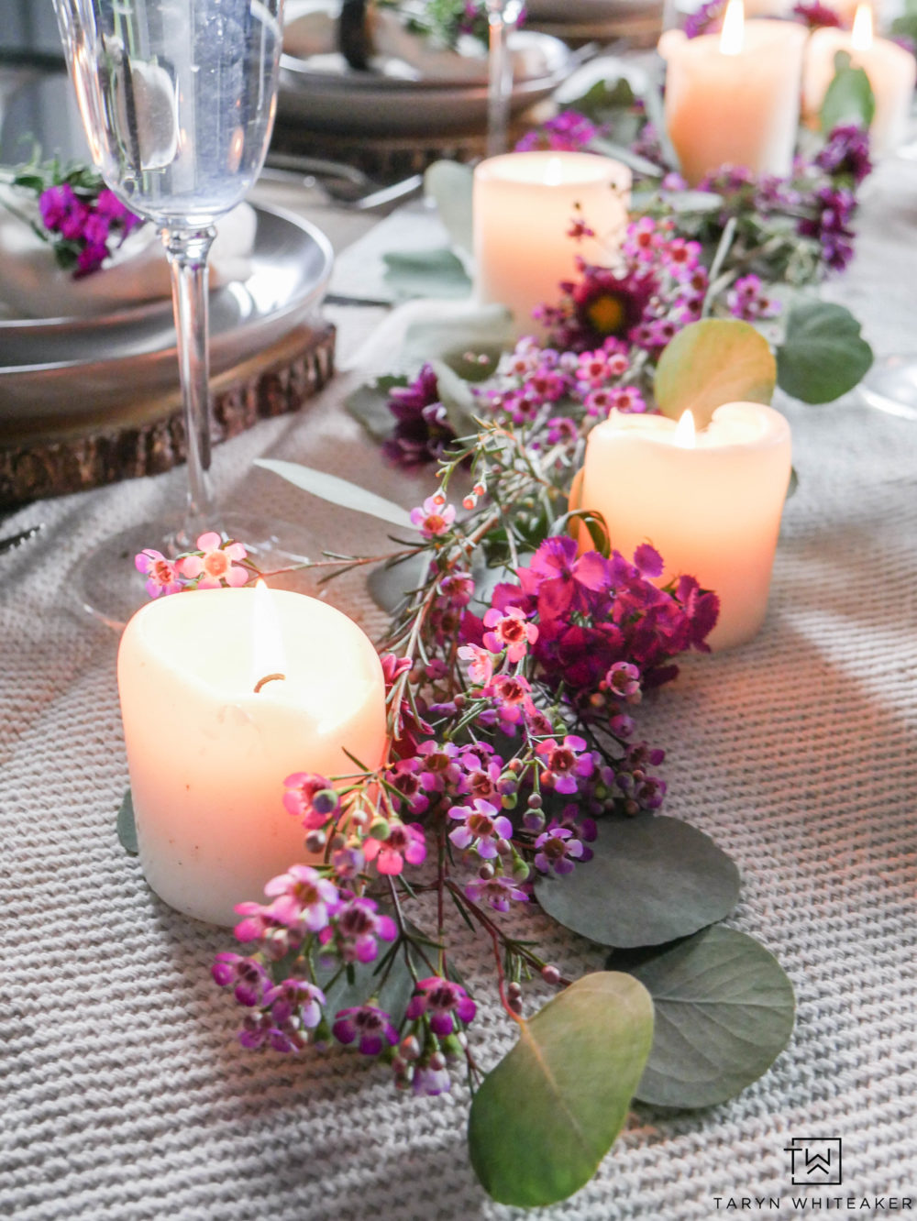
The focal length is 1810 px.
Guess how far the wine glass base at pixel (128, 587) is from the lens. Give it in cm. 63.8
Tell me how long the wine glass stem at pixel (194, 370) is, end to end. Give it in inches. 4.1
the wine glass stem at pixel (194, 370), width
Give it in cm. 1.0
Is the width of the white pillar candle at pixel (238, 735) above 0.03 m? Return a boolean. true
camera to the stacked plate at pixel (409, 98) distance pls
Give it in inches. 38.4
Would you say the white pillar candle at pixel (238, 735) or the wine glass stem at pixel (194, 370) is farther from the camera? wine glass stem
